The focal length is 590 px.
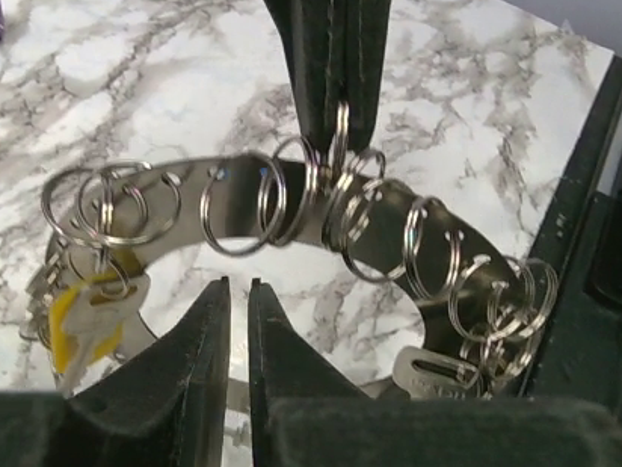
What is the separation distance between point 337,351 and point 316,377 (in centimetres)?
23.3

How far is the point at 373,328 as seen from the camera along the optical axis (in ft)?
1.090

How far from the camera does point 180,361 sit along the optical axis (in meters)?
0.094

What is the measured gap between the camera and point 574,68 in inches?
22.69

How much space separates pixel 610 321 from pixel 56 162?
35.6 cm

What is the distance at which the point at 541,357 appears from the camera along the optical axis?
35.1cm

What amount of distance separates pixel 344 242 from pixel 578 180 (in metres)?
0.390

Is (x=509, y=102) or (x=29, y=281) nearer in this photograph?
(x=29, y=281)

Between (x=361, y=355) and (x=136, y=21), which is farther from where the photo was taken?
(x=136, y=21)

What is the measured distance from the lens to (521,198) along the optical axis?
0.434 metres

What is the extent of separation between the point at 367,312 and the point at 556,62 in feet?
1.222

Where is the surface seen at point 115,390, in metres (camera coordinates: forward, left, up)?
(0.080, 0.027, -0.022)

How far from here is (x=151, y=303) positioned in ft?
1.008

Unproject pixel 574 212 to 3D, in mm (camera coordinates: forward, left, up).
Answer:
(441, -189, 15)

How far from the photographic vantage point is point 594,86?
563 mm

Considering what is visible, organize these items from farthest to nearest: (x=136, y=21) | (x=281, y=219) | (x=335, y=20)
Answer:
(x=136, y=21), (x=281, y=219), (x=335, y=20)

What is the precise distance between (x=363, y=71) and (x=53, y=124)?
12.50 inches

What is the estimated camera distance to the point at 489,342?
151mm

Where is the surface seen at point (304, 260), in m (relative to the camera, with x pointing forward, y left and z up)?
(0.350, 0.005, -0.016)

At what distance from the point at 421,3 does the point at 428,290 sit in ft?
1.693

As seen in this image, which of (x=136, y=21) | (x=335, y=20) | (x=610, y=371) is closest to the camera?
(x=335, y=20)

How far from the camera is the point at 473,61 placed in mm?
542

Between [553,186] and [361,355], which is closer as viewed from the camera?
[361,355]
